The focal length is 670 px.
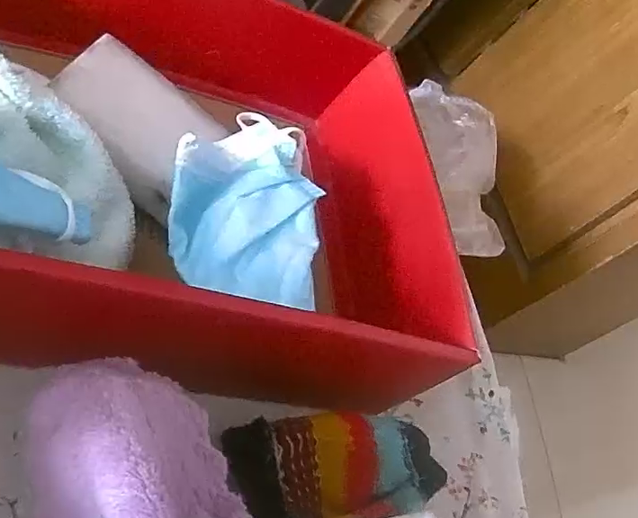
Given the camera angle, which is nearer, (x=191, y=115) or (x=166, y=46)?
(x=191, y=115)

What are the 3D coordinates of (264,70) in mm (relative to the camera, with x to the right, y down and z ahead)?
(-26, -102, 355)

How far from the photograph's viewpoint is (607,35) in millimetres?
702

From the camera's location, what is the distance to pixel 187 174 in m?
0.246

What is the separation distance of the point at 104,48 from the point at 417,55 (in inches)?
28.51

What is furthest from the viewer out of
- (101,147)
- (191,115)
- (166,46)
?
(166,46)

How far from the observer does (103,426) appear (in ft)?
0.474

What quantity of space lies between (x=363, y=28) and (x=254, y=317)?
0.628 meters

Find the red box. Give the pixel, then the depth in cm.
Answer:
(76, 322), 19.8 cm

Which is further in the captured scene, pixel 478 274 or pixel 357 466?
pixel 478 274

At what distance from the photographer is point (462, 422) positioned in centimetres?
34.5

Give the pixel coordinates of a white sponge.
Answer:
(131, 104)

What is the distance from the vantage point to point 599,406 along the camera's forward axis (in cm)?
104.0

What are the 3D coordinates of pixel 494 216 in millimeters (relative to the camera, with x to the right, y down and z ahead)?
(218, -58, 816)

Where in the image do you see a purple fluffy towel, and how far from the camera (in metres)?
(131,475), 0.134 metres

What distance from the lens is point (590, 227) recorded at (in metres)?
0.711

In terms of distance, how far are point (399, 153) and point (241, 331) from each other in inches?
6.02

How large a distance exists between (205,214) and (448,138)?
47.0 cm

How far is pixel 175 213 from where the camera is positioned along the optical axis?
0.802 ft

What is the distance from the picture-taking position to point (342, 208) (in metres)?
0.355
